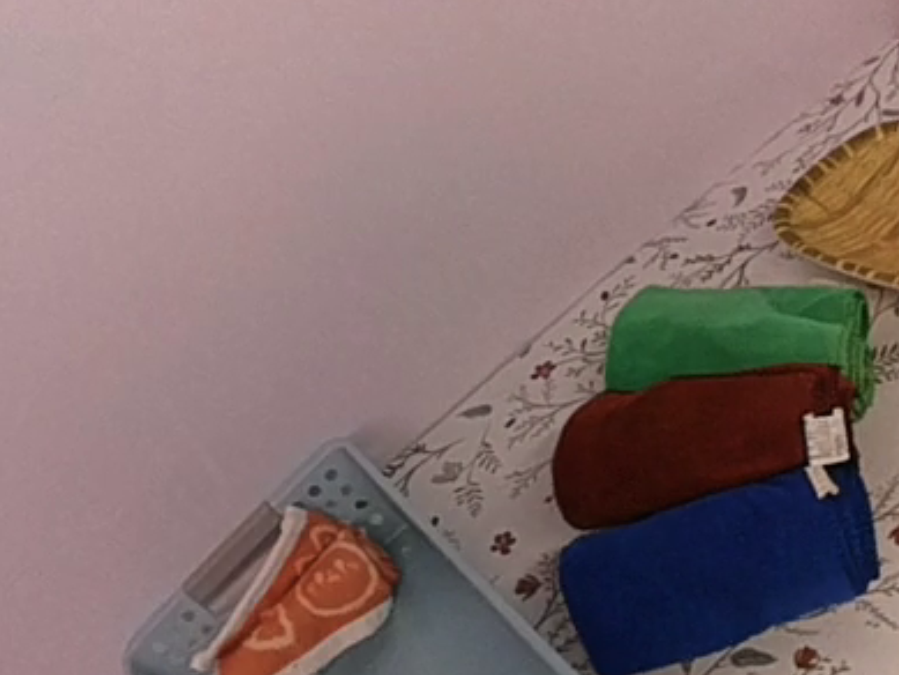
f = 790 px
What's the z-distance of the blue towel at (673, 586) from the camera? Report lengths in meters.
Its depth is about 0.342 m.

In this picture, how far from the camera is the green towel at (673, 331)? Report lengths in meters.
The depth is 0.445 m.

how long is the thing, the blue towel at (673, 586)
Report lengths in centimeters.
around 14.0 cm

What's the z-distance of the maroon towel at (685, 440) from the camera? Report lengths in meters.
About 0.378 m from the camera.

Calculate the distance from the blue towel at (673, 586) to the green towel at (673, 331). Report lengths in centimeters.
About 15.9 cm.

